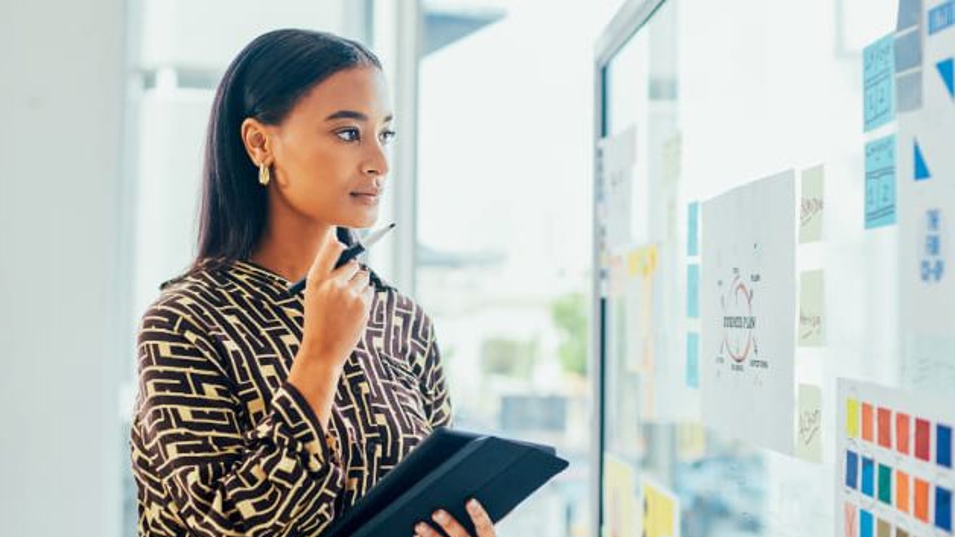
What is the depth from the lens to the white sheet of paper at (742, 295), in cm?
103.2
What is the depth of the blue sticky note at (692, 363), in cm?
125.1
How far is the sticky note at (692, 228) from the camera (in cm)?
125.1
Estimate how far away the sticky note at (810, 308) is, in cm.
88.8
